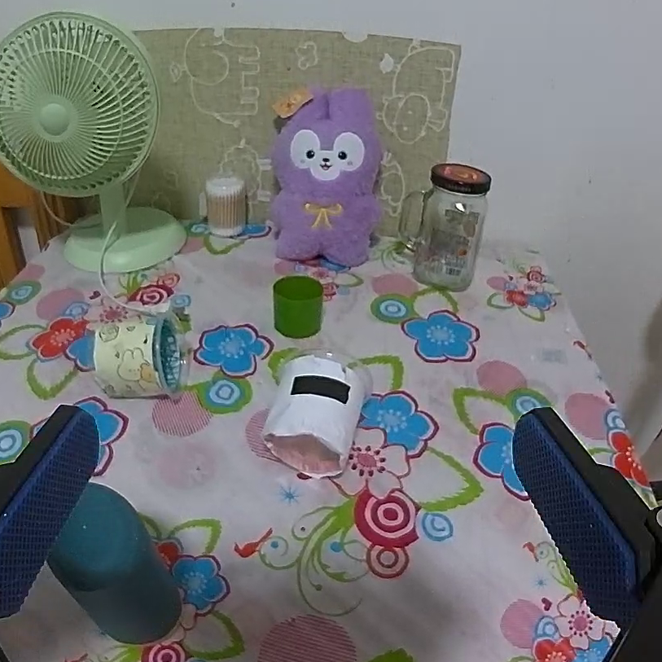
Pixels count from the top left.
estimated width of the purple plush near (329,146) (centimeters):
12.8
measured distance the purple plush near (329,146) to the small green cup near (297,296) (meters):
0.201
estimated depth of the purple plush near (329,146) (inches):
23.9
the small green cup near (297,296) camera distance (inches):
20.7
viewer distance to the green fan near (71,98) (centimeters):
45.9
